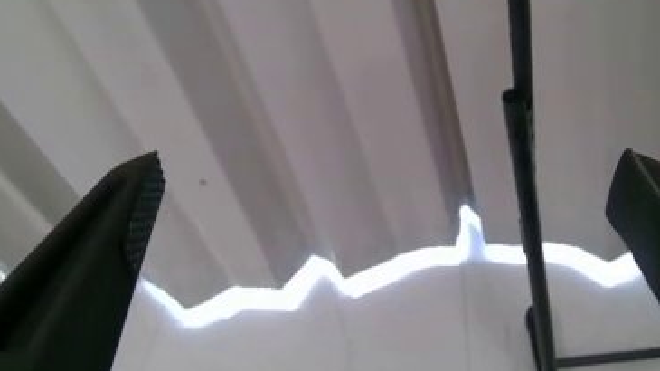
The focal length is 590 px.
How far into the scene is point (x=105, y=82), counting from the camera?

Estimated at 40.7 inches.

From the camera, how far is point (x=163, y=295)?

I'd say 56.6 inches.

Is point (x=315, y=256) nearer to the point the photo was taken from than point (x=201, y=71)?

No.

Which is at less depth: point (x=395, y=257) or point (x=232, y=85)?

I'd say point (x=232, y=85).

